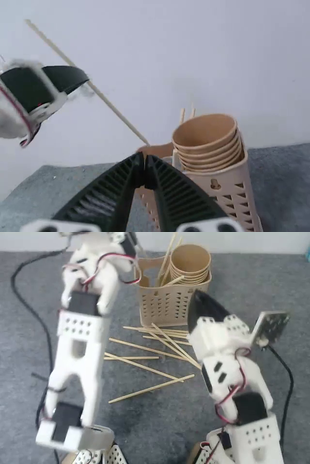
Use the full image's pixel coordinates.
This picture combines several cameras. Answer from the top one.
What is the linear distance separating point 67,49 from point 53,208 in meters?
0.39

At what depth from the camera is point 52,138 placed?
674 mm

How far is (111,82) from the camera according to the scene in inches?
20.40

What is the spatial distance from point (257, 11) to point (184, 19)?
4.87 inches

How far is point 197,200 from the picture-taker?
0.09 m

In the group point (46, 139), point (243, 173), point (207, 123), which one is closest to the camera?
point (243, 173)

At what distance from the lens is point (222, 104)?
1.538 feet

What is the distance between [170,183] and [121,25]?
1.364 feet

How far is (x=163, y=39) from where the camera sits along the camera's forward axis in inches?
17.17

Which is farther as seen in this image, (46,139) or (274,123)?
(46,139)

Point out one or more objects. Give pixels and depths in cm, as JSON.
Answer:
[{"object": "chopstick", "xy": [111, 109], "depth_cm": 55.6}]

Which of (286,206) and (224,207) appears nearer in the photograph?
(224,207)

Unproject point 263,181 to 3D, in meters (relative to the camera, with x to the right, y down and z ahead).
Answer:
(0.180, 0.114, 0.380)

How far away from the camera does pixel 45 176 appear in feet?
2.29

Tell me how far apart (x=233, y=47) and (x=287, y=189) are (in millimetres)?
262

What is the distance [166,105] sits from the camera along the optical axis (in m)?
0.51

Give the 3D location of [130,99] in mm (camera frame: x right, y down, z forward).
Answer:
(-71, -40, 529)

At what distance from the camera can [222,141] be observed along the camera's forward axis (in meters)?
0.22
